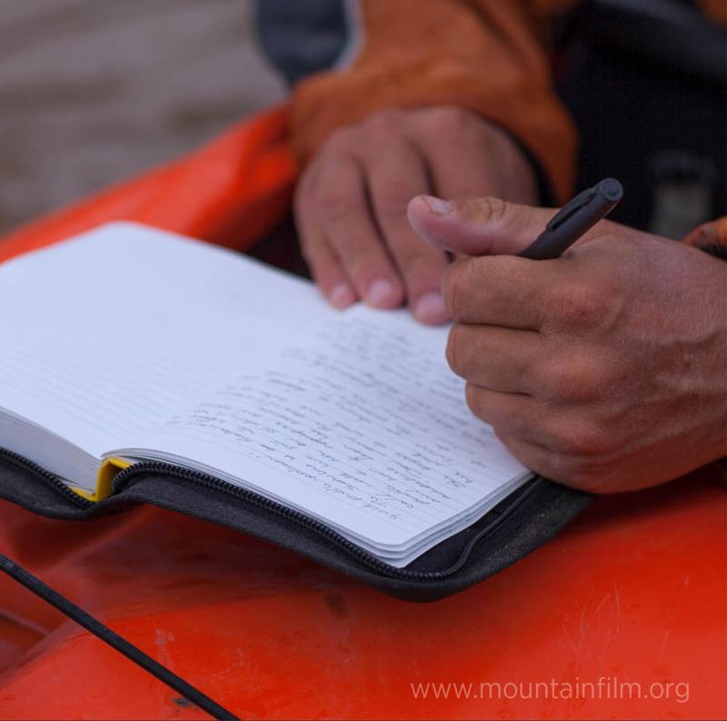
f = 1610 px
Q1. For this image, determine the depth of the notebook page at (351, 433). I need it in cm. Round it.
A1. The notebook page at (351, 433) sits about 60 cm away.

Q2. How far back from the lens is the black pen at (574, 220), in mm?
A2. It's roughly 554 mm from the lens.

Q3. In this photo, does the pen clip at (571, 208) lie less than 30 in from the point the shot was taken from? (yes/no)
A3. Yes

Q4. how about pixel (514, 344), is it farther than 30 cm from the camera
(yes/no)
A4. Yes

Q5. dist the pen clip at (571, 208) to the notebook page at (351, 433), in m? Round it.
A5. It's about 0.12 m.

